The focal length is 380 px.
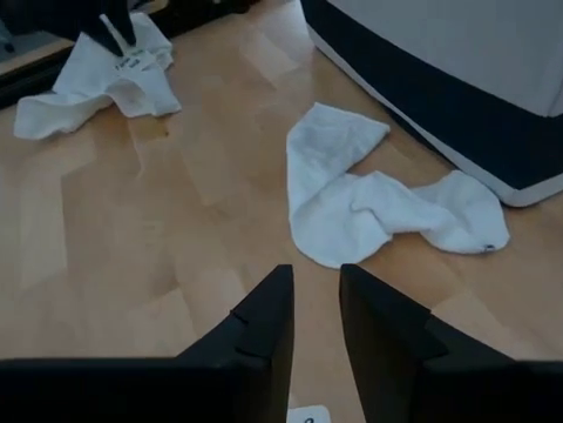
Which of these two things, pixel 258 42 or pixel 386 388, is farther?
pixel 258 42

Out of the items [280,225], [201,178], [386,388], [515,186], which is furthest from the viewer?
[201,178]

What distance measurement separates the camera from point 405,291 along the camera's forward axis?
0.260 meters

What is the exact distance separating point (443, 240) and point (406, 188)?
0.048 meters

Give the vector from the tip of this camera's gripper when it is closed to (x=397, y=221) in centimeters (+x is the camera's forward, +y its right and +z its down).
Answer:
(16.8, 7.4, -1.2)

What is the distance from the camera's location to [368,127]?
0.363m

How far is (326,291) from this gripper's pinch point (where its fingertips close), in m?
0.169

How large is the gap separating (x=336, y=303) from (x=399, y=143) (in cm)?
17.1

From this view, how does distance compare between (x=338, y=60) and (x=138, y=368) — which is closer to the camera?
(x=138, y=368)

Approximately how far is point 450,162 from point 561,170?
0.084 metres

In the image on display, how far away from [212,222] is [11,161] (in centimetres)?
33.2

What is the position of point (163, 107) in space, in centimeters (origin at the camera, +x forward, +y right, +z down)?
(46.7, -14.5, -12.8)

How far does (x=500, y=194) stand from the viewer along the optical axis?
0.909ft

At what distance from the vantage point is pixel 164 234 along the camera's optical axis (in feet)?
1.120

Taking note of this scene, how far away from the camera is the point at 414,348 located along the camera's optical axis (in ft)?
0.198

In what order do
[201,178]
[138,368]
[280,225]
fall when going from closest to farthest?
1. [138,368]
2. [280,225]
3. [201,178]

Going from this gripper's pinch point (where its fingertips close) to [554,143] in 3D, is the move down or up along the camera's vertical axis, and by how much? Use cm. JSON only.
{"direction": "up", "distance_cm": 5.9}

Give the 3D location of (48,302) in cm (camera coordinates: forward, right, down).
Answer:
(31.7, -19.7, 7.7)

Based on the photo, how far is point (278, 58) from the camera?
1.677ft

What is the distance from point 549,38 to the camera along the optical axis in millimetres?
174

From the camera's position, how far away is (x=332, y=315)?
0.259 meters

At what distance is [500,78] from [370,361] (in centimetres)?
20.0

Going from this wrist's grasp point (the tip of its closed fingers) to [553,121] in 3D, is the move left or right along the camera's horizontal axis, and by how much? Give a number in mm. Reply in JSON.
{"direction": "right", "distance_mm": 138}

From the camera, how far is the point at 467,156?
286 millimetres

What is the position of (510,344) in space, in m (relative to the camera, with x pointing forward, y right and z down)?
(0.225, 0.136, 0.079)

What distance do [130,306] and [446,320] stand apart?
232mm
